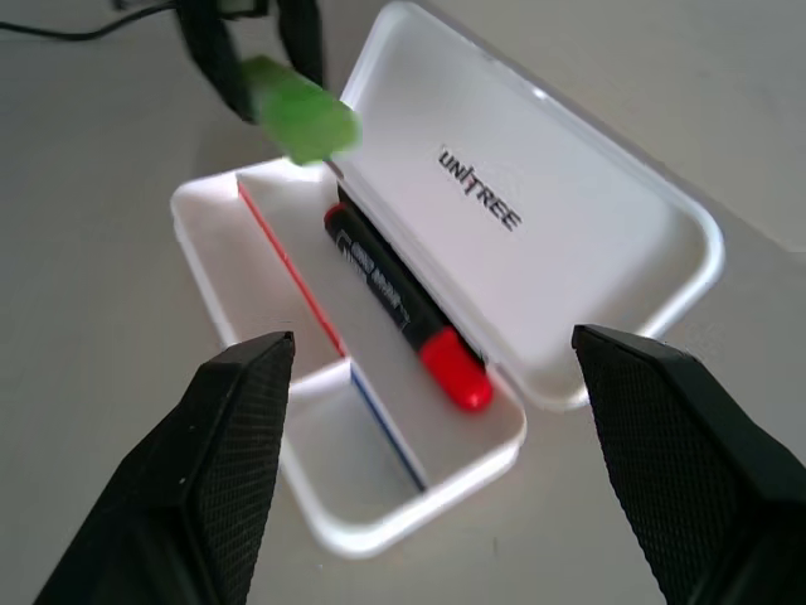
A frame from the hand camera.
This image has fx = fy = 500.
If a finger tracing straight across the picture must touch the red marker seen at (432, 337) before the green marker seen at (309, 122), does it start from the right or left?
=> Right.
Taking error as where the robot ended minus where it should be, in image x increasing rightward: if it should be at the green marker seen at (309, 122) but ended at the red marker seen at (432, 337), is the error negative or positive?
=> Positive.
